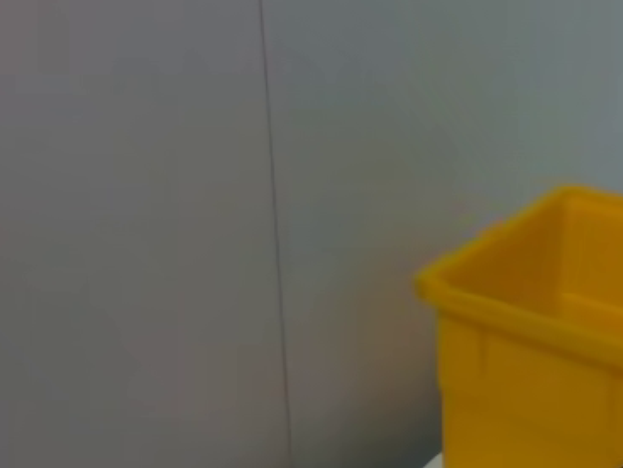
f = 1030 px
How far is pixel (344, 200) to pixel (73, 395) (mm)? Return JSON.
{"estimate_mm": 155}
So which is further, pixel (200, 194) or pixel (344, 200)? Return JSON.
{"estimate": "pixel (344, 200)"}
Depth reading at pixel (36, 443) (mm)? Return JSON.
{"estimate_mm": 378}
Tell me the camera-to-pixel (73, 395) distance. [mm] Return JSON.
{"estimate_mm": 385}
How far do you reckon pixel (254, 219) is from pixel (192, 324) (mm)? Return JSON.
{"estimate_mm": 51}
